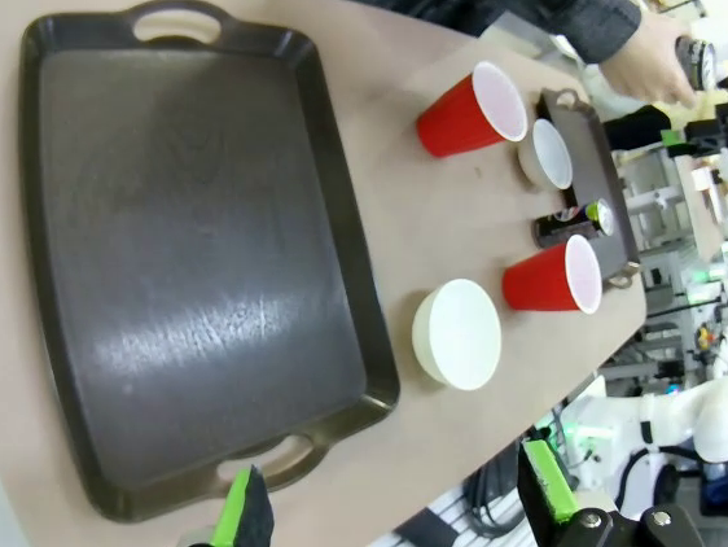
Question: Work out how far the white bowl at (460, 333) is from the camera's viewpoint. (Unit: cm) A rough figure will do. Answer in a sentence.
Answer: The z-distance from the camera to the white bowl at (460, 333) is 46cm.

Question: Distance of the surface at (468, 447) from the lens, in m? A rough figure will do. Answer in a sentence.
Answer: From the viewpoint of this photo, the surface at (468, 447) is 0.51m away.

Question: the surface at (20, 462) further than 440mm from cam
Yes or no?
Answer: No.

